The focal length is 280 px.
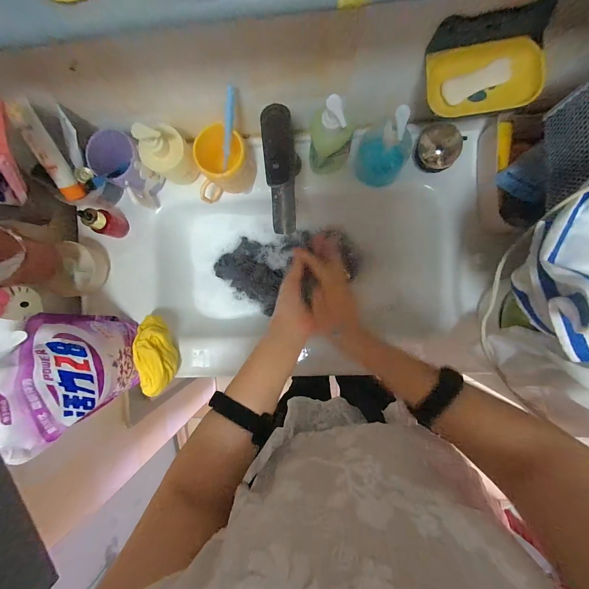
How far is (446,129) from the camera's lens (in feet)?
1.590

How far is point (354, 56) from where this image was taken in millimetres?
392

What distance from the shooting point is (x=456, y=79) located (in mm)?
367

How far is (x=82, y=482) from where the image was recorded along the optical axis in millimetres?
657

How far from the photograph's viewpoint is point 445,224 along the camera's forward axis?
1.780 feet

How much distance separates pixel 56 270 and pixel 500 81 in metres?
0.767

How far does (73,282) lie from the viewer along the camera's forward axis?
57.5cm

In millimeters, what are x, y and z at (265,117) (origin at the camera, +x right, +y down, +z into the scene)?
(-40, -247, 387)

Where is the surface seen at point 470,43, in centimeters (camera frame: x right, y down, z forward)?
(22.4, -31.9, 35.3)

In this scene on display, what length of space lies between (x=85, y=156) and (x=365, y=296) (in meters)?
0.621

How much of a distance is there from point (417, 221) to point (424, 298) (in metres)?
0.165

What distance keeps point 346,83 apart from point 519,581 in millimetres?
550

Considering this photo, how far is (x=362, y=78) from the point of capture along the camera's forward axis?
41.3 cm

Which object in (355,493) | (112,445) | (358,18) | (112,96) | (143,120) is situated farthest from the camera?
(112,445)

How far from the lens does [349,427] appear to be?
0.336m

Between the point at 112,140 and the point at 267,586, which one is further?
the point at 112,140

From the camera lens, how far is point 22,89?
16.00 inches

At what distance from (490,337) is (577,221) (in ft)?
0.658

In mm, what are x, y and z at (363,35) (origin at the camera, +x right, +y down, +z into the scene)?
(95, -352, 377)

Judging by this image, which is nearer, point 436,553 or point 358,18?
point 436,553

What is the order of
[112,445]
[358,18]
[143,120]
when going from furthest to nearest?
[112,445], [143,120], [358,18]

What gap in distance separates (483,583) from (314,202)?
0.601 meters

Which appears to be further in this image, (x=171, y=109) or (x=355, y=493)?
(x=171, y=109)
